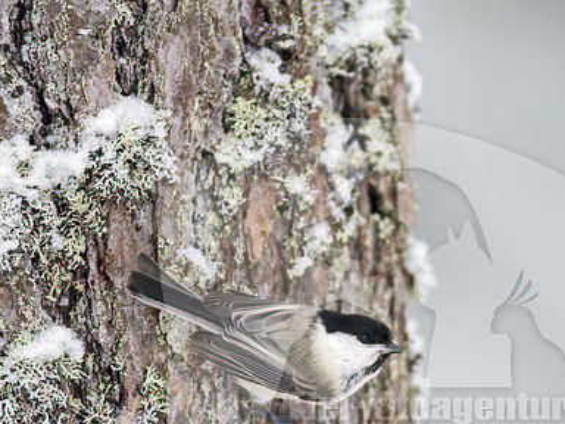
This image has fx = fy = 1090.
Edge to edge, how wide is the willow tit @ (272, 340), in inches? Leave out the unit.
1.6
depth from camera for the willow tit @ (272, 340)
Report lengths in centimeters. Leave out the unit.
44.3
